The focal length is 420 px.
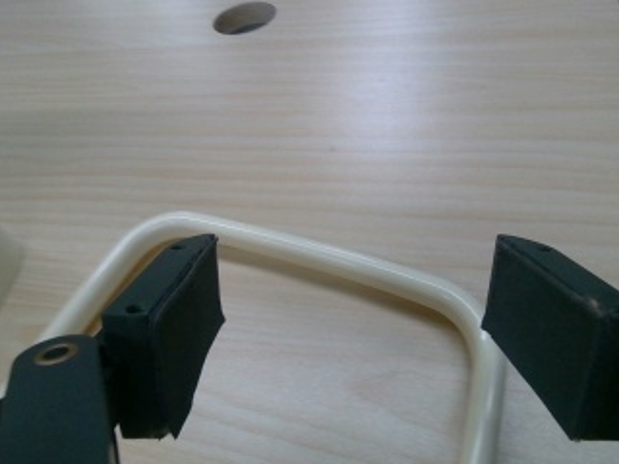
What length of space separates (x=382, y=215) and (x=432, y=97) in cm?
8.6

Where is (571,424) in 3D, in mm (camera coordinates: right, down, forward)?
(45, 33, 71)

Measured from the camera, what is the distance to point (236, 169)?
0.221 meters

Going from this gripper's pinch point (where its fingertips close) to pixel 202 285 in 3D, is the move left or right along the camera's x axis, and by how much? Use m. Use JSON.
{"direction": "left", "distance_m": 0.033}

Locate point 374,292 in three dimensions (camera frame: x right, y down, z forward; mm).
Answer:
(26, 24, 166)

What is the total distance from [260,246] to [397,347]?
73mm

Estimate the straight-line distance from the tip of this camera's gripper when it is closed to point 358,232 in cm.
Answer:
7.4

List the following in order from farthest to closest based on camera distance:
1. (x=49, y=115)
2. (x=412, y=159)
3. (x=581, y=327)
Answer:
(x=49, y=115), (x=412, y=159), (x=581, y=327)

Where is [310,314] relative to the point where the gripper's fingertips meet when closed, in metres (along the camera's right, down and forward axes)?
(-0.010, 0.024, 0.053)

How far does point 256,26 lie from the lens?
0.328m

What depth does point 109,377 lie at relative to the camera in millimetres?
67

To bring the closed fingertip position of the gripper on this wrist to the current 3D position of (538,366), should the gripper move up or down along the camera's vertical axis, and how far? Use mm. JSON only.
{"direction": "down", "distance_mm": 17}

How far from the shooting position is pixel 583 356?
69 millimetres

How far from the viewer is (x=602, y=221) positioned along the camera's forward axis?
0.553 ft

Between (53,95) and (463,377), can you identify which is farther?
(53,95)

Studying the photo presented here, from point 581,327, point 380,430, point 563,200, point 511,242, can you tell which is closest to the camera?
point 581,327

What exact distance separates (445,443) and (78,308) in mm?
155

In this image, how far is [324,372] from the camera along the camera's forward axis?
0.495ft

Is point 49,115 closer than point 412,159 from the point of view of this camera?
No

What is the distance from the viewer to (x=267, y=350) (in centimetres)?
15.9

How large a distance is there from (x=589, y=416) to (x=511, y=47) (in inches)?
9.34

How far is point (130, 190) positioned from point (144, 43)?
15.9 cm

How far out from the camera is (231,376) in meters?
0.156

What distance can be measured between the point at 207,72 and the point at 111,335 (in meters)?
0.250

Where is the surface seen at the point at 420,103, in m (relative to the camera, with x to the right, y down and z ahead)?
(0.061, -0.070, 0.229)

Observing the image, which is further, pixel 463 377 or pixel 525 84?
pixel 525 84

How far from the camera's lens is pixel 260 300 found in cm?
17.3
